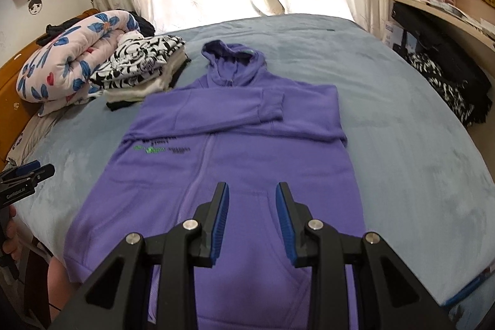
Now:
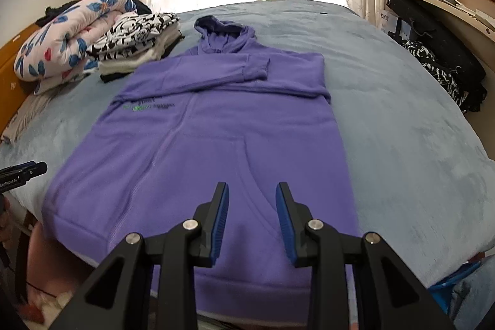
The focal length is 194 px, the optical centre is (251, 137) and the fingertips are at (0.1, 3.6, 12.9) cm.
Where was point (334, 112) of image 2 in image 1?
[350, 157]
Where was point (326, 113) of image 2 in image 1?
[343, 161]
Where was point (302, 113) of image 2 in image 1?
[320, 162]
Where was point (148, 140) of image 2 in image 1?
[168, 192]
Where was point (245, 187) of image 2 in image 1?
[268, 237]
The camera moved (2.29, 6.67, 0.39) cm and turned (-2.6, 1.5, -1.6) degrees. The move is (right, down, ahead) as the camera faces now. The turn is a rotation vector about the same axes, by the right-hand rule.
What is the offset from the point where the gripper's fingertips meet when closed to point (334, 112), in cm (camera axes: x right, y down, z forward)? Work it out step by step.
Same point in image 1: (350, 157)
Lens distortion: too large to triangulate
Depth ≈ 30.4 cm
Right of the camera ≈ 13.9 cm
Down from the camera ≈ -4.2 cm
Offset = (right, down, depth) − fingertips = (13.9, -4.2, 30.4) − (0.1, 3.6, 12.9) = (13.8, -7.8, 17.5) cm
Would closing now pinch that exact spot? no
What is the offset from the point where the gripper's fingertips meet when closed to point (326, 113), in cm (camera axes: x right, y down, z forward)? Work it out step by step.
Same point in image 1: (343, 161)
Lens distortion: too large to triangulate
Depth ≈ 28.2 cm
Right of the camera ≈ 11.5 cm
Down from the camera ≈ -3.7 cm
Offset = (right, down, depth) − fingertips = (11.5, -3.7, 28.2) − (0.1, 3.6, 12.9) = (11.4, -7.3, 15.3) cm
Would closing now pinch that exact spot? no
